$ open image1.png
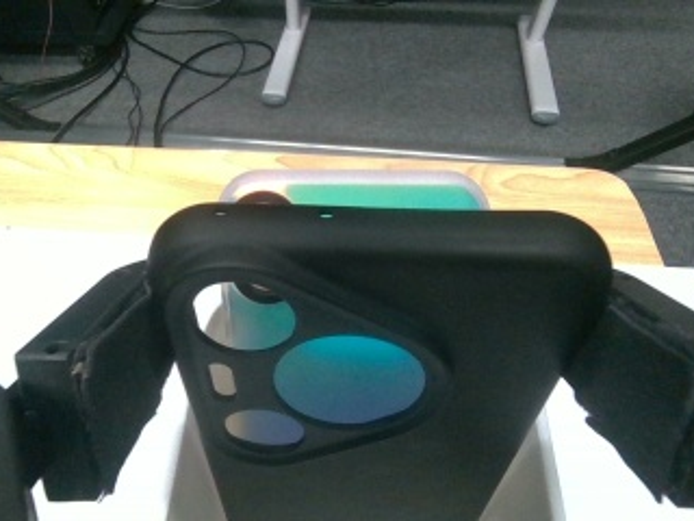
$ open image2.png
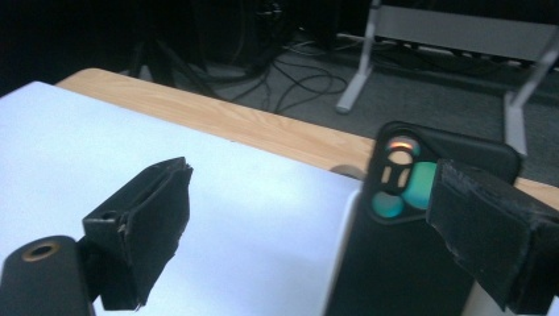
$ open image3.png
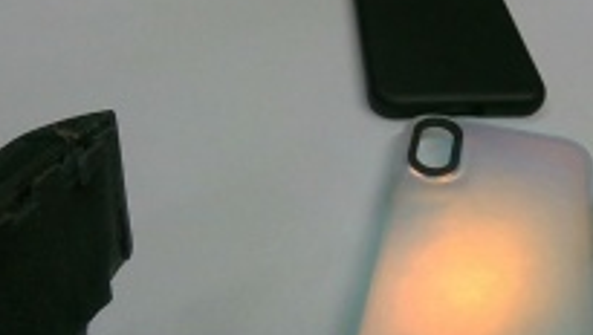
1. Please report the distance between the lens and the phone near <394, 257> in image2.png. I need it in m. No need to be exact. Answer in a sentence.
I'd say 0.19 m.
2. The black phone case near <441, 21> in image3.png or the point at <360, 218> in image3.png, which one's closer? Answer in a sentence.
The point at <360, 218> in image3.png is closer to the camera.
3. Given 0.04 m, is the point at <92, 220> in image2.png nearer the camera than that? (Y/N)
N
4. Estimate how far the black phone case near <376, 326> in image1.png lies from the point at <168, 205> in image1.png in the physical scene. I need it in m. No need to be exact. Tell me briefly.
roughly 0.28 m
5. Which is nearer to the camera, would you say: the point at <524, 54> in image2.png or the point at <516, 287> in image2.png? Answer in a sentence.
The point at <516, 287> in image2.png is in front.
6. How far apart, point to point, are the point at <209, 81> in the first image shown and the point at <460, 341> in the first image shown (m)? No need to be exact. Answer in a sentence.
It's about 1.49 m.
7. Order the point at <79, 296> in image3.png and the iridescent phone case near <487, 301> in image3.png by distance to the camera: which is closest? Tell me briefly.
The point at <79, 296> in image3.png, I think.
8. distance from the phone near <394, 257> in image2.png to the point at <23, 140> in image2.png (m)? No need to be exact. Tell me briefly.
Roughly 0.48 m.
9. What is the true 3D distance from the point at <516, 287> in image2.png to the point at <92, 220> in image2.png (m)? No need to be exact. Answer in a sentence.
I get 0.09 m.
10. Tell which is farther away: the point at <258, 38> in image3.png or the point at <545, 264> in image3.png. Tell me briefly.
Probably the point at <258, 38> in image3.png.
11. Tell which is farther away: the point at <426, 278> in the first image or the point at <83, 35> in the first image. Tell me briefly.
Looks like the point at <83, 35> in the first image.
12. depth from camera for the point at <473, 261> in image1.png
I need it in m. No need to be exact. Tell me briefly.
Roughly 0.07 m from the viewpoint.
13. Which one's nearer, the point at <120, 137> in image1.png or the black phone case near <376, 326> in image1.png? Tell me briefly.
Looks like the black phone case near <376, 326> in image1.png.
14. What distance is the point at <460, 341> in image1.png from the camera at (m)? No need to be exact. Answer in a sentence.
It's 0.08 m away.
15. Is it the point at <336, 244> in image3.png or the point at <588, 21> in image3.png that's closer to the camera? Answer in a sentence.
The point at <336, 244> in image3.png is closest.
